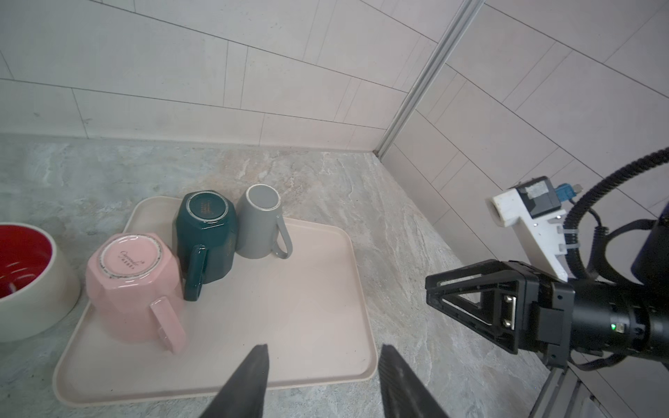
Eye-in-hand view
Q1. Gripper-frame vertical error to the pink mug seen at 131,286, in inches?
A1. 2.2 in down

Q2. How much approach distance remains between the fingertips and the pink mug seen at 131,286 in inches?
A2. approx. 4.2 in

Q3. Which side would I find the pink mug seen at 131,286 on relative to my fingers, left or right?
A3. left

